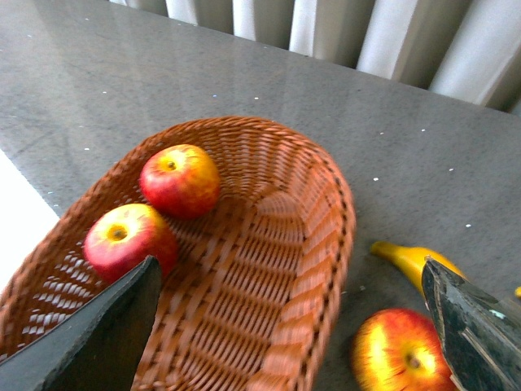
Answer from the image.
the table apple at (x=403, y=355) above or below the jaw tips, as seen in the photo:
below
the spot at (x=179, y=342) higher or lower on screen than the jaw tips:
lower
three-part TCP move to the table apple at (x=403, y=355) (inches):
3.5 right / 5.2 down / 2.4 forward
